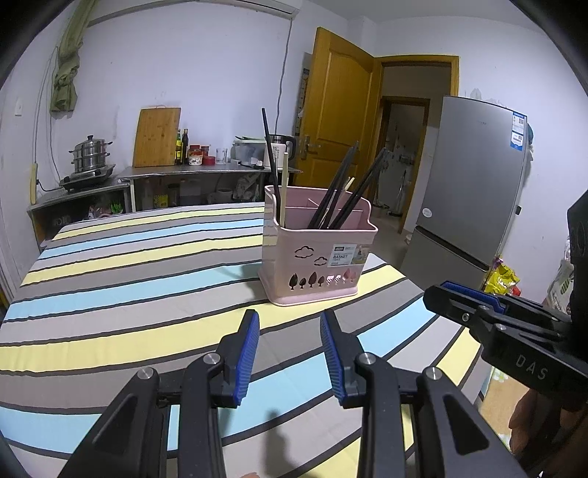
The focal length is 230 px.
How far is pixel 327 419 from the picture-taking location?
167 millimetres

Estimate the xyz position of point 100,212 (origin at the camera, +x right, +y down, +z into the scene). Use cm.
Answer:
(-108.7, -25.5, 92.5)

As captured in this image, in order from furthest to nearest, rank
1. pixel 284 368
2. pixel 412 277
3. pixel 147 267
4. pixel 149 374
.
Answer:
pixel 412 277
pixel 147 267
pixel 284 368
pixel 149 374

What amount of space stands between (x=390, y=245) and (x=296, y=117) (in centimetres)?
175.7

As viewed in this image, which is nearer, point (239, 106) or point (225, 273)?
point (225, 273)

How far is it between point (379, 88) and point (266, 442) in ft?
7.90

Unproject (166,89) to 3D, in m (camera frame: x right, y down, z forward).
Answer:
(-0.899, -1.202, 1.091)

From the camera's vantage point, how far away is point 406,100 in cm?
234.9

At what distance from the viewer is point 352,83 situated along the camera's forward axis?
1.42 metres

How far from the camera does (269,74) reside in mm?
1401

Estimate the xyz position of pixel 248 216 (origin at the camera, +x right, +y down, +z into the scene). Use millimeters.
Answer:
(-120, -113, 610)

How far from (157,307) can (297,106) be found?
2015 millimetres

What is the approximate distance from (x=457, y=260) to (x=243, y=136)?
1.69 m

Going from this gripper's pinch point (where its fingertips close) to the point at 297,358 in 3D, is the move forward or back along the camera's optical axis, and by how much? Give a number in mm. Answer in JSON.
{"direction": "forward", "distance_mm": 99}

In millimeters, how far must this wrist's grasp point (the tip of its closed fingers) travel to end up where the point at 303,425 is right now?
119

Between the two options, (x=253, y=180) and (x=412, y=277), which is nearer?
(x=412, y=277)

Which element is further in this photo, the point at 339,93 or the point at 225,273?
the point at 339,93

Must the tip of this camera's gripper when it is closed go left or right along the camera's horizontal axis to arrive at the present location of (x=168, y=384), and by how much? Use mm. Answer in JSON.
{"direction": "left", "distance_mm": 44}

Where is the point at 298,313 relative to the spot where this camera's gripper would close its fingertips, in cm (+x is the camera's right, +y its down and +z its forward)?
(0.9, 4.0, 16.3)

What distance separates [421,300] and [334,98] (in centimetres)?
170.5

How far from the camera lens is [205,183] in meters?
1.56

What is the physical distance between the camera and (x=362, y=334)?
0.890 ft

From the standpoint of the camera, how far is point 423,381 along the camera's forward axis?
0.06 m

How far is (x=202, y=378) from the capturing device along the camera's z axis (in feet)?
0.21

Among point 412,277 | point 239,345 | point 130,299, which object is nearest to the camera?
point 239,345

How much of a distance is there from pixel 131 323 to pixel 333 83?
6.206ft

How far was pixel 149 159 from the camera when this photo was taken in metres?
1.25
